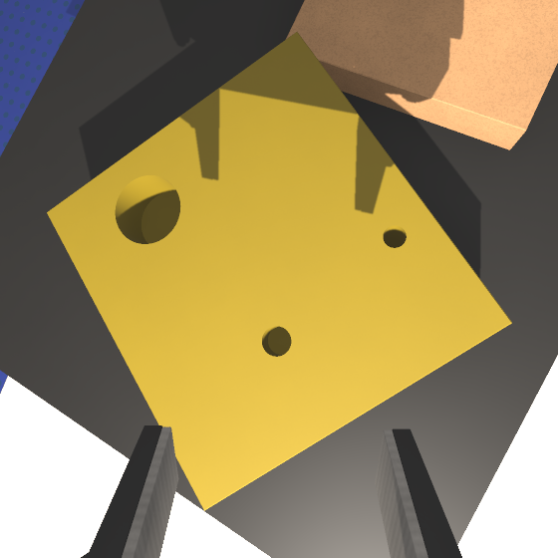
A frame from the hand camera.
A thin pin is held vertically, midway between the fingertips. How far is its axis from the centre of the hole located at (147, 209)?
Approximately 13.2cm.
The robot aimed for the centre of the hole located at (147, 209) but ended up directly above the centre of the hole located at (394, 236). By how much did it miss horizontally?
Approximately 12.9cm.
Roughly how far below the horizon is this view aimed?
Approximately 78 degrees.
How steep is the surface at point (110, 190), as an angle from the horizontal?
Approximately 0 degrees.
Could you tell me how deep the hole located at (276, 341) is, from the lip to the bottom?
Approximately 1.4cm.
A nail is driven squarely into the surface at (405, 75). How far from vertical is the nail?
Approximately 0 degrees.
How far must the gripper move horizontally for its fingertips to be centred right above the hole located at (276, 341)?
Approximately 3.4cm.
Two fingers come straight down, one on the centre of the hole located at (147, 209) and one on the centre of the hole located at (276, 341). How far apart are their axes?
Approximately 9.9cm.
